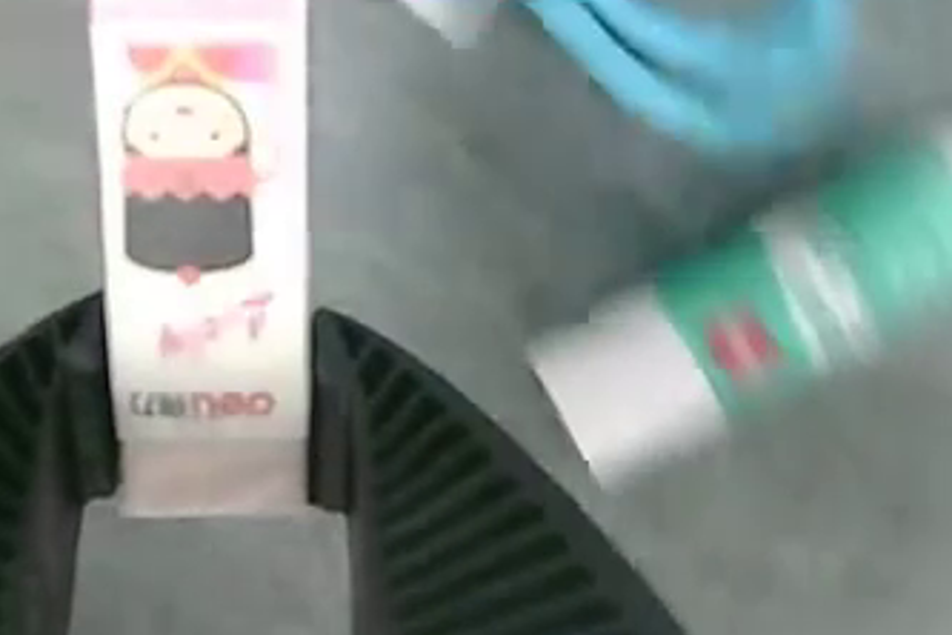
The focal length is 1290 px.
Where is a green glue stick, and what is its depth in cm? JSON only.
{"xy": [813, 284], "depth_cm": 19.5}
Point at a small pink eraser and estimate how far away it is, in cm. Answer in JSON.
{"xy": [190, 112], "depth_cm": 11.3}
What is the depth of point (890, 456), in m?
0.223
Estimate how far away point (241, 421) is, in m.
0.120
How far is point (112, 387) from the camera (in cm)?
12.0
